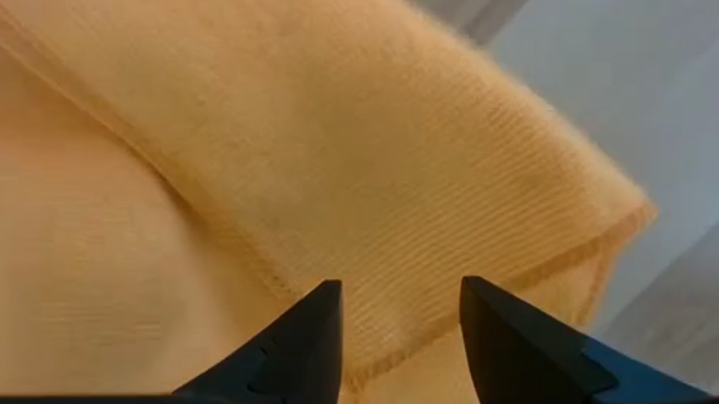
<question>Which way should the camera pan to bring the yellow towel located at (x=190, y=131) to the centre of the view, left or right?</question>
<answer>left</answer>
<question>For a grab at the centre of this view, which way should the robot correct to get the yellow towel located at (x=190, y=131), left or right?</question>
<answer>left</answer>
